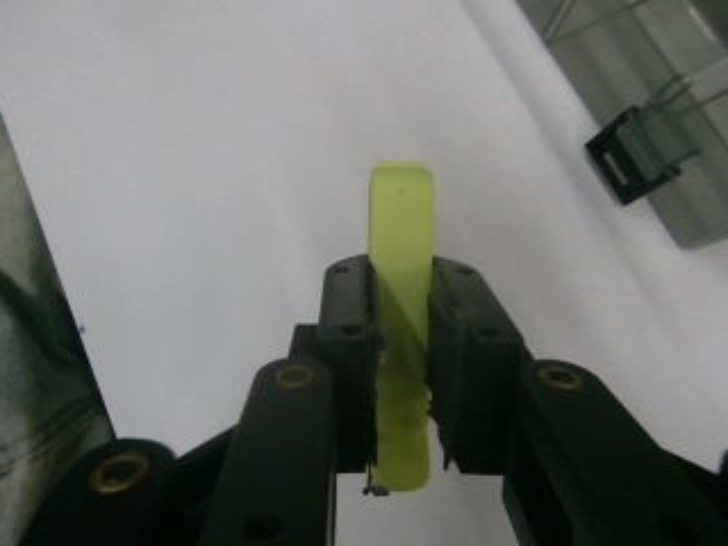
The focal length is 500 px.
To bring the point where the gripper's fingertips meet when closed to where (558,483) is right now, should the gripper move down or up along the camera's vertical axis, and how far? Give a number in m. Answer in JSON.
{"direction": "down", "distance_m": 0.016}

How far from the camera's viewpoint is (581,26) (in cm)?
17.2

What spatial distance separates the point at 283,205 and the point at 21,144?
10.4cm

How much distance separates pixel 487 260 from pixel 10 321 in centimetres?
21.8

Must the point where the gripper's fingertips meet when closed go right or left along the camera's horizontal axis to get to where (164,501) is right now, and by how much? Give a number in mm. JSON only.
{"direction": "left", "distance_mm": 29}

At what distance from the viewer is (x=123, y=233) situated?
177 millimetres

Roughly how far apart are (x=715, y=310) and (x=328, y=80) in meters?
0.163

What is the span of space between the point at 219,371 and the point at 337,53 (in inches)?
5.06

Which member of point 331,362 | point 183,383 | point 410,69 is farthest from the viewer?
point 410,69

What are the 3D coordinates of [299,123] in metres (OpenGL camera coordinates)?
(-0.025, 0.056, -0.186)

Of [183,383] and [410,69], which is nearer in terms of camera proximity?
[183,383]

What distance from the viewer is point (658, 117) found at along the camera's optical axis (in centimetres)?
15.4

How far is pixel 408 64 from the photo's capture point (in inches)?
7.56

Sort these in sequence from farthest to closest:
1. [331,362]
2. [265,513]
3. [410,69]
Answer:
[410,69] > [331,362] > [265,513]

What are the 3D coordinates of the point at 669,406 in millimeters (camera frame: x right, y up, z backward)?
(103, -45, -168)

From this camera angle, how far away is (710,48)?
0.195 metres

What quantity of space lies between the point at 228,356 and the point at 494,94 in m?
0.139

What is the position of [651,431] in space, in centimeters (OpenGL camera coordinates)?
(9.6, -5.3, -16.6)

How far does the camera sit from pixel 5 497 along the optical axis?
0.681 feet

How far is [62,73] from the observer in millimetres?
189

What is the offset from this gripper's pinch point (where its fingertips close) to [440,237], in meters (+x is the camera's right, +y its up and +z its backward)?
(0.022, 0.021, -0.066)

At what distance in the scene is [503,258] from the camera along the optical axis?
17.7 centimetres

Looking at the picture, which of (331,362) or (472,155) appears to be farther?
(472,155)

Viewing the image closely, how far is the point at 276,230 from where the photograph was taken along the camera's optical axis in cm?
17.8

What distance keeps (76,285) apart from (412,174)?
0.142m

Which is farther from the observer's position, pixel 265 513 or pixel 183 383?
pixel 183 383

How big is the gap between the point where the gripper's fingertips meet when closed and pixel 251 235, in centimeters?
8.3
